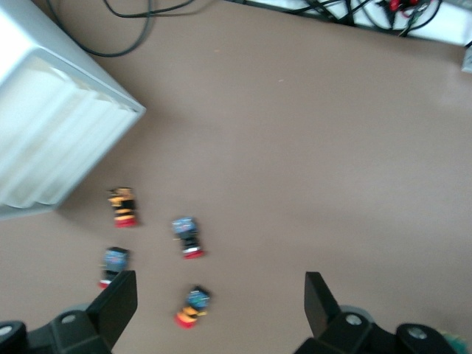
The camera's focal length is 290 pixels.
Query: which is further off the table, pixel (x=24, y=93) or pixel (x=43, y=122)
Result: Pixel (x=24, y=93).
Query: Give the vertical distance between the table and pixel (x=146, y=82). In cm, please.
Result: 0.0 centimetres.
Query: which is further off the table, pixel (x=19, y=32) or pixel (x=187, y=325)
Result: Pixel (x=19, y=32).
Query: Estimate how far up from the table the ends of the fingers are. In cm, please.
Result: 39.9 centimetres.
